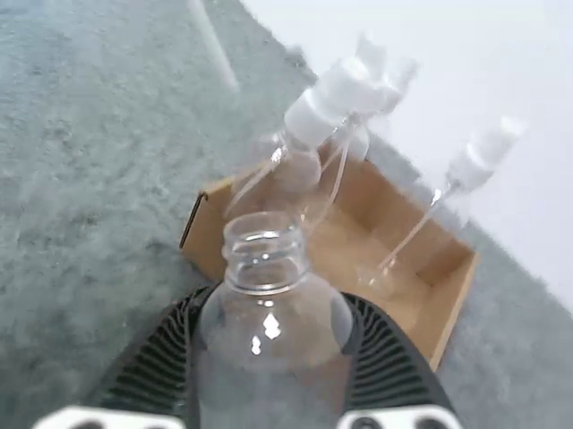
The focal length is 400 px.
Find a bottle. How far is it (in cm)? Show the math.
Pixel: (275, 334)
Edges: (199, 320), (353, 320)
Apparent size = 353 - 199 = 154 px
Actual size ≈ 4.1 cm
Distance from the camera = focal length · actual size / apparent size = 400 · 4.1 / 154 = 10.6 cm
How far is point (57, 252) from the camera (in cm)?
22.3
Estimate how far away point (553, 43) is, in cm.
35.5
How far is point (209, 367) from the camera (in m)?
0.100
